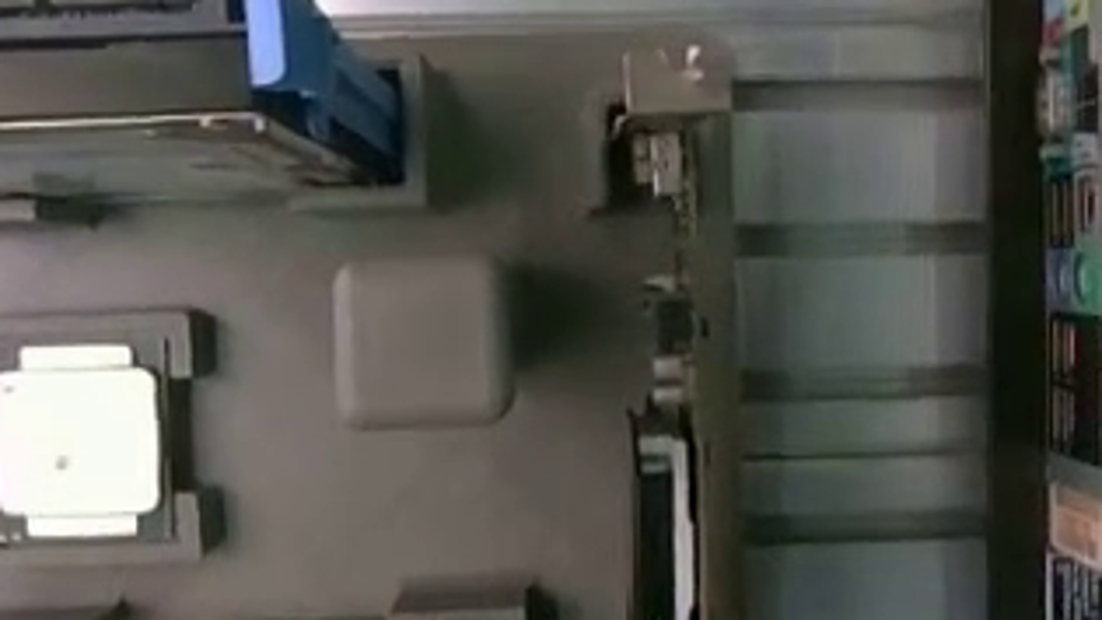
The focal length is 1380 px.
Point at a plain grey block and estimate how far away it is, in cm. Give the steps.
Position in the image: (425, 359)
Edge pixels: (338, 346), (509, 339)
Apparent span = √((509 - 338)² + (346 - 339)²) = 171 px
Real span ≈ 2.9 cm
Depth = focal length · real span / apparent span = 1380 · 2.9 / 171 = 23.4 cm
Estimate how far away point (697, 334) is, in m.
0.296
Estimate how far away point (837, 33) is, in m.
0.379
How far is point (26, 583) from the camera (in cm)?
36.5
